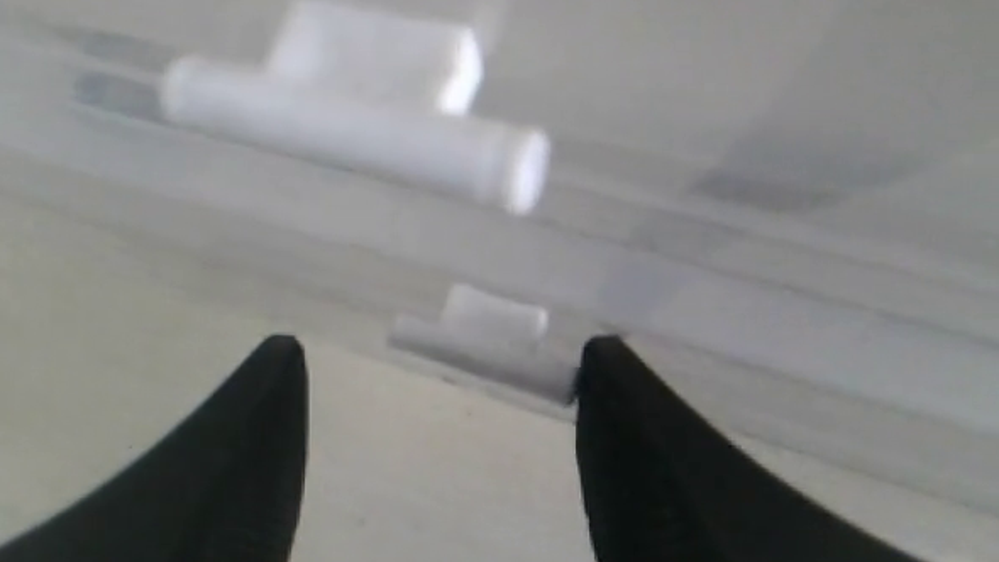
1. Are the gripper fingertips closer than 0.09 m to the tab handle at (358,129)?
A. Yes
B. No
A
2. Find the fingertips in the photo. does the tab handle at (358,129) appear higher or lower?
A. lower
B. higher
B
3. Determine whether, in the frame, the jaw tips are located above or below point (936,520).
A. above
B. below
A
